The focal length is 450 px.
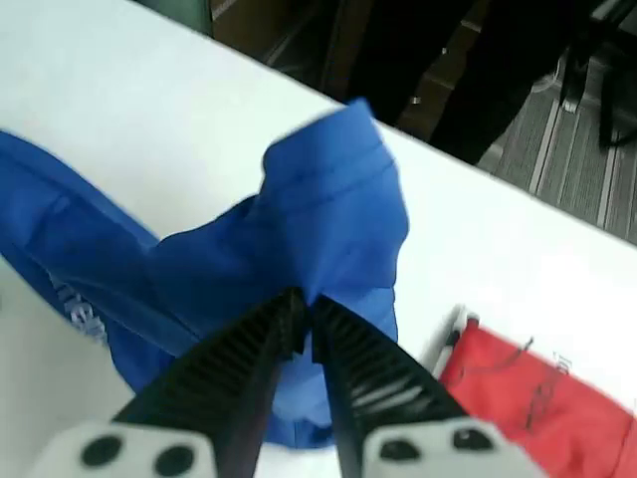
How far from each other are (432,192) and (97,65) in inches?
14.78

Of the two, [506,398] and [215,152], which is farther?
[215,152]

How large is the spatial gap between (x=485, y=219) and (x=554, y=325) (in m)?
0.120

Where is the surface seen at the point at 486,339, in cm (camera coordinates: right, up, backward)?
(12.8, -8.1, -36.6)

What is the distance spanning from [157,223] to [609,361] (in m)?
0.427

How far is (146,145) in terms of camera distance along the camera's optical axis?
0.437 metres

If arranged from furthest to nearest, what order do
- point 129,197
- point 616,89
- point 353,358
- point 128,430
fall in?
point 616,89
point 129,197
point 353,358
point 128,430

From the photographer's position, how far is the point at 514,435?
32.4 cm

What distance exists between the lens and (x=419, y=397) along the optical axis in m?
0.090

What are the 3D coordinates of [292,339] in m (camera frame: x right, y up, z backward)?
(-0.010, -0.029, -0.128)

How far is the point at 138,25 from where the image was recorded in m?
0.509

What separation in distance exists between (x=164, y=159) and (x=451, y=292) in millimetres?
300

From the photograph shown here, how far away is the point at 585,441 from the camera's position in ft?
1.077

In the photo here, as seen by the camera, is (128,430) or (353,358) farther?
(353,358)

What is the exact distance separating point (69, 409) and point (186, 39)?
397 millimetres

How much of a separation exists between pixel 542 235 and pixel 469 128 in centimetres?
58.1

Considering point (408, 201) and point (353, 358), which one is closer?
point (353, 358)

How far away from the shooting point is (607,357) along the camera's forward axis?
16.22 inches

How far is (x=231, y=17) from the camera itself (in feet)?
4.457

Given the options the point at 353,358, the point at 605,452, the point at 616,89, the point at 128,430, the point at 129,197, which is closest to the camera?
the point at 128,430

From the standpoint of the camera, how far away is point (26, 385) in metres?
0.328

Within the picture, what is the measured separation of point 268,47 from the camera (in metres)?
1.652

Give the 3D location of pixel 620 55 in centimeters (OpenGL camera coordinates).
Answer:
(118.6, 74.8, -181.9)
